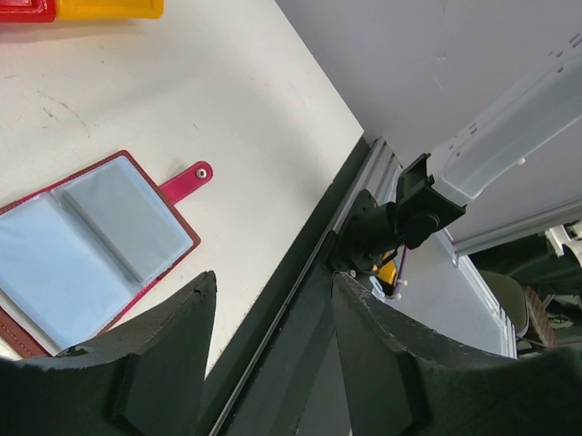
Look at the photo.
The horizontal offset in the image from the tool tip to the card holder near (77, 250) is 0.14 metres to the left.
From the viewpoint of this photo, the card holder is 0.26 metres away.
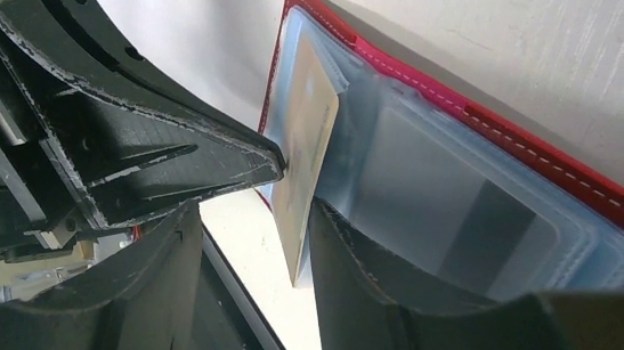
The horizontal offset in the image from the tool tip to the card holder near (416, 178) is 0.05 metres to the right.
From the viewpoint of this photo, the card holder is 0.13 metres away.
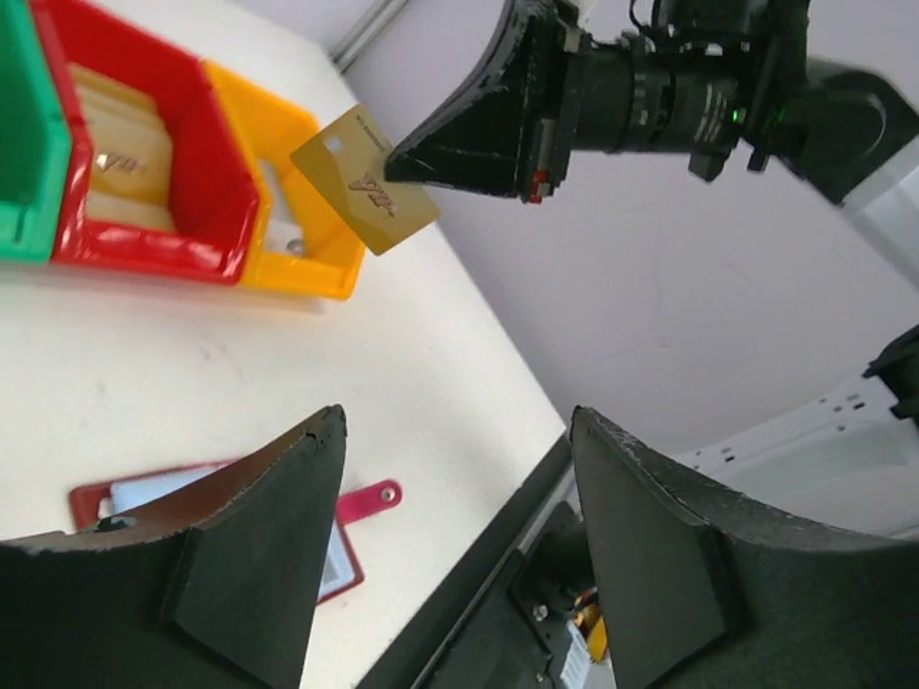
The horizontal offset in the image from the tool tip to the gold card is 0.07 metres to the left.
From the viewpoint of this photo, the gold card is 0.32 metres away.
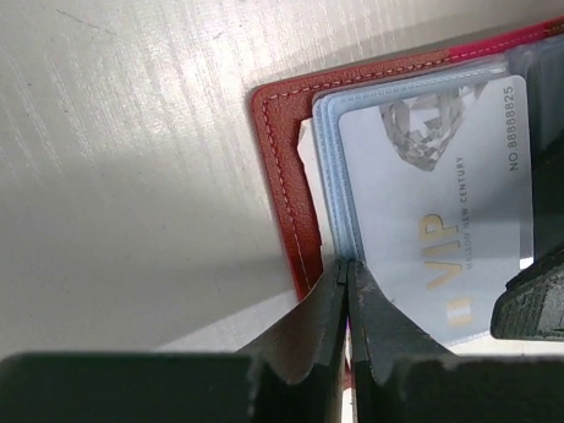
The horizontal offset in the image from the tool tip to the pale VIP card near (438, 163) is 0.03 metres to the right.
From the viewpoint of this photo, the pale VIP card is 0.15 metres away.
